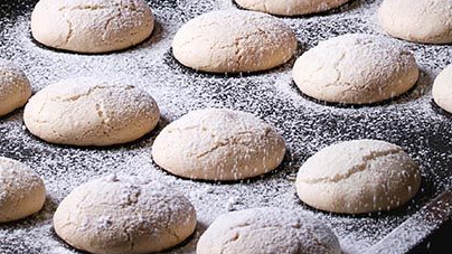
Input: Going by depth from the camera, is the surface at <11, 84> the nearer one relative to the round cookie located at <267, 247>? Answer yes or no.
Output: no
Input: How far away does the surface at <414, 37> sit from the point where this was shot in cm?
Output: Depth: 81.5 centimeters.
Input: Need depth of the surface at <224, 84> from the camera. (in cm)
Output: The depth is 78.7 centimeters.
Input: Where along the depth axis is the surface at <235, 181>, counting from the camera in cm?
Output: Estimated at 72.3 centimeters.
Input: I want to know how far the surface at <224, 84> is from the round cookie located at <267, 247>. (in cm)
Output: Just about 13.6 centimeters.
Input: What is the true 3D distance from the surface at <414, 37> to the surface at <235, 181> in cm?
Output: The distance is about 12.9 centimeters.
